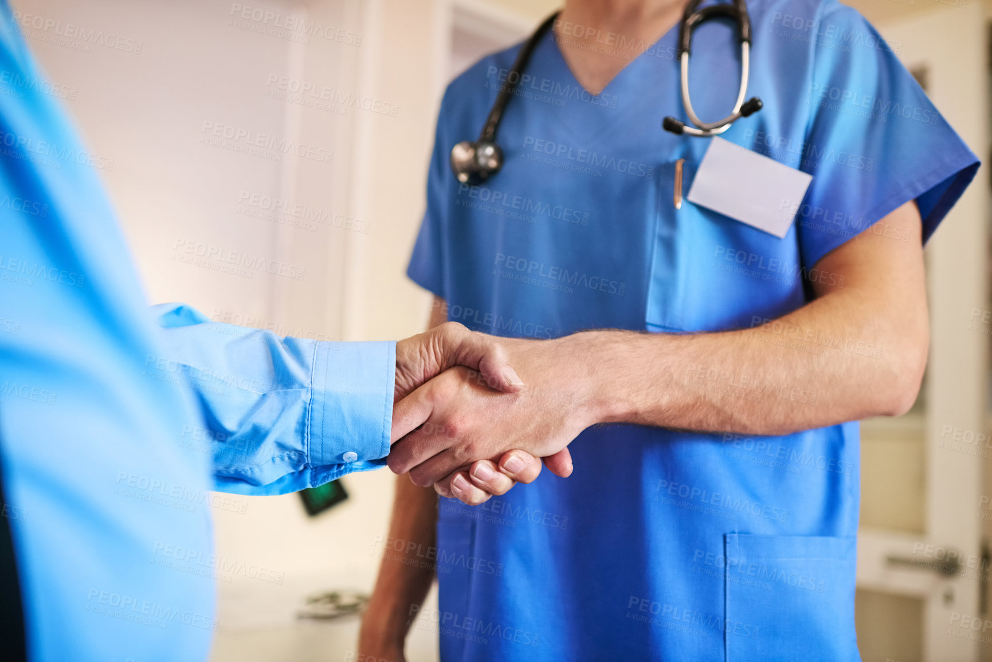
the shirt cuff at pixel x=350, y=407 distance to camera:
65 centimetres
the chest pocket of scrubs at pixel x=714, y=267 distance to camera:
76 centimetres
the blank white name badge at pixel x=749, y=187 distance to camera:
73 centimetres
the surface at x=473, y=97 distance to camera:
95 centimetres
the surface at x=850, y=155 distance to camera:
74 centimetres
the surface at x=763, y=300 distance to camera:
75 centimetres
